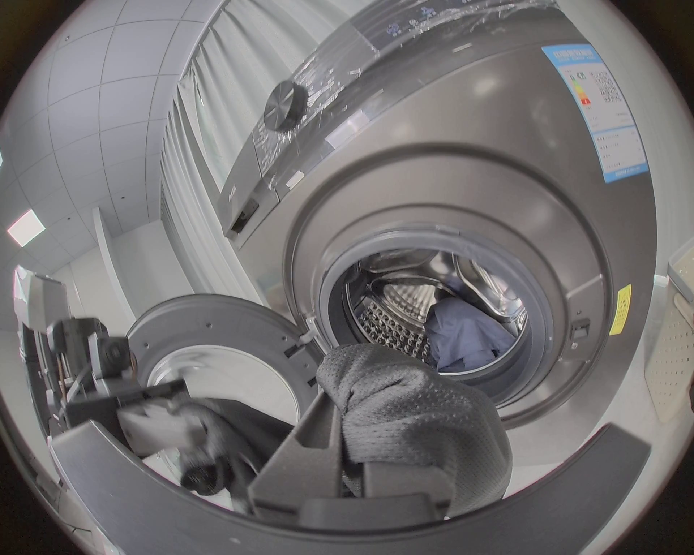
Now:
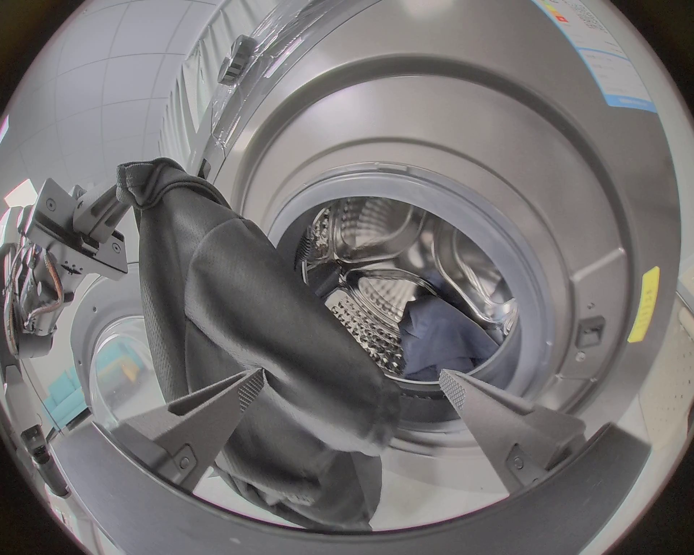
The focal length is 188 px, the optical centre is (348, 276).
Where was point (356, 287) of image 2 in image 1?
[381, 294]
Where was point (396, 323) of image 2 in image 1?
[421, 323]
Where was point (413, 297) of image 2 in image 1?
[435, 299]
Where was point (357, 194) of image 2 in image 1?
[413, 243]
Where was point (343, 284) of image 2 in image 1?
[369, 291]
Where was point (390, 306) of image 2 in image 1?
[412, 307]
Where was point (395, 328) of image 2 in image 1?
[421, 328]
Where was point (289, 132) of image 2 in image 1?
[348, 187]
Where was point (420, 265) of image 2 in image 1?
[440, 271]
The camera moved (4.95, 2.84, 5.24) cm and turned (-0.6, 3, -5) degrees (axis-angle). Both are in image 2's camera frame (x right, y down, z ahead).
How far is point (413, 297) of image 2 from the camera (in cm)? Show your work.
Same point in image 1: (435, 299)
Lens distortion: small
With the camera's turn undone = (435, 299) rotated by (0.6, -3, 5) degrees = (421, 303)
Shift in x = 421 - 413 = 8 px, too small to triangulate
Depth ≈ 45.4 cm
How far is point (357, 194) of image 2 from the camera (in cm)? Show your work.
Same point in image 1: (413, 243)
Lens distortion: small
With the camera's turn undone = (413, 243) rotated by (0.6, -3, 5) degrees = (405, 247)
Shift in y = 247 - 194 = 53 px
Pixels from centre = 247 - 276 = -29 px
Depth = (focal length * move down - pixels from centre * move ahead) / shift = (188 * 2.84 - (-29) * 5.24) / 53 = (533.92 - (-151.96)) / 53 = 685.88 / 53 = 12.9 cm
